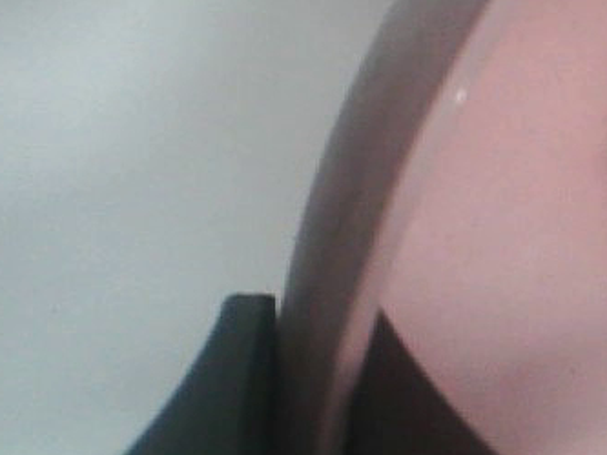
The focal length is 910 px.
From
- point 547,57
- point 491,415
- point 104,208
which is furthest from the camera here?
point 104,208

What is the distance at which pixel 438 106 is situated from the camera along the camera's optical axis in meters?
0.08

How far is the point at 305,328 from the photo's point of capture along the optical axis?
9.7 cm

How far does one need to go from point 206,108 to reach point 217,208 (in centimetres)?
2.7

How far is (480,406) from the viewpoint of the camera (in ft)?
0.43

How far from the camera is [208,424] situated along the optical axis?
0.09 m

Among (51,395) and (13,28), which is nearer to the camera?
(13,28)

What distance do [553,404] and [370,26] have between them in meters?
0.11

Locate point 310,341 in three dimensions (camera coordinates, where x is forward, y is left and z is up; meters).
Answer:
(0.096, -0.001, -0.012)

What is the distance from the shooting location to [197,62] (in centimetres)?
20.3

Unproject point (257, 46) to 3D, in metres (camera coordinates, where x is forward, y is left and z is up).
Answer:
(0.206, 0.011, 0.042)

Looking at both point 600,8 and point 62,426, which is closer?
point 600,8

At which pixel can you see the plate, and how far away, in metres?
(533, 179), 0.118 metres

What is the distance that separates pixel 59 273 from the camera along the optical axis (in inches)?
8.39

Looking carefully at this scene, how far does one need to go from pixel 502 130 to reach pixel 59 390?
15.1 centimetres

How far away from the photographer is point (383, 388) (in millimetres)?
93

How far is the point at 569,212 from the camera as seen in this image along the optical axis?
0.12 m
